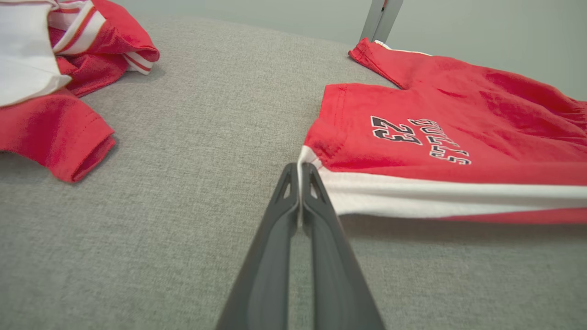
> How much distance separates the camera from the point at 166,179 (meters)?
0.138 meters.
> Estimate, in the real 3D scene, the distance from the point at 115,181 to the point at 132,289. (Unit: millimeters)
65 millimeters.
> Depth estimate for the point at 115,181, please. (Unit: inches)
5.2 inches.
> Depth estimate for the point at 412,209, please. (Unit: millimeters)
116 millimeters.
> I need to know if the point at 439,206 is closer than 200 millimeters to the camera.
Yes.
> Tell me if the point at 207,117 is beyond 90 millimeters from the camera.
Yes.
